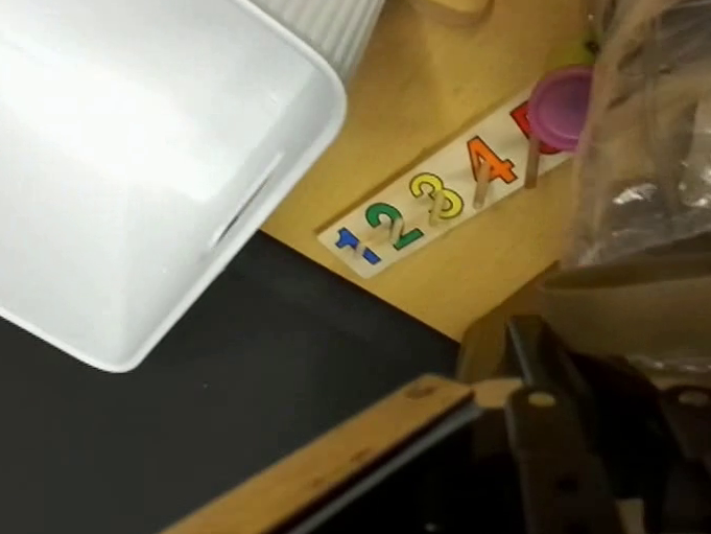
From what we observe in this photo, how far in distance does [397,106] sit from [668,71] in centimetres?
27.0

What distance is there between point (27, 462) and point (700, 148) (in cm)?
45.1

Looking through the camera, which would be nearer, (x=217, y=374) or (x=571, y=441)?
(x=571, y=441)

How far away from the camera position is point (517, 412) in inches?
4.64

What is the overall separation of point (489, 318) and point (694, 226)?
14.85 inches

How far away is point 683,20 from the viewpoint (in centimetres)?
25.3

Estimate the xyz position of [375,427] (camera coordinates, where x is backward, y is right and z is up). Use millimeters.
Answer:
(-118, 3, -25)

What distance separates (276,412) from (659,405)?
1.527 feet

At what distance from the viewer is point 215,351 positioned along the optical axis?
1.861 feet

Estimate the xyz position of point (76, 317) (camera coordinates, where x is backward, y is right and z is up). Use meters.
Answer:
(-0.496, -0.172, -0.032)

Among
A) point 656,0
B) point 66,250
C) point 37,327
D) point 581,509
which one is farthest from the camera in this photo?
point 66,250

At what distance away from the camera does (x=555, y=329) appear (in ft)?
0.520

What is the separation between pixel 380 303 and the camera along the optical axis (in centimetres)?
60.9

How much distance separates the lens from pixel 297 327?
598mm

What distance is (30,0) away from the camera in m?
0.513

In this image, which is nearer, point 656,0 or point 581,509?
point 581,509

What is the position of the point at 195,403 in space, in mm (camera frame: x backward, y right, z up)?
(-546, -111, -96)

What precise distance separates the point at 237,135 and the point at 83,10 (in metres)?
0.119

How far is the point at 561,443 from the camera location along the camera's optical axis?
0.106m

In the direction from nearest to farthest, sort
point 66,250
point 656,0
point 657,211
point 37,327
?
point 657,211
point 656,0
point 37,327
point 66,250

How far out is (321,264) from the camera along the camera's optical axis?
597 mm

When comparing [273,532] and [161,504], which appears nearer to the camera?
[273,532]
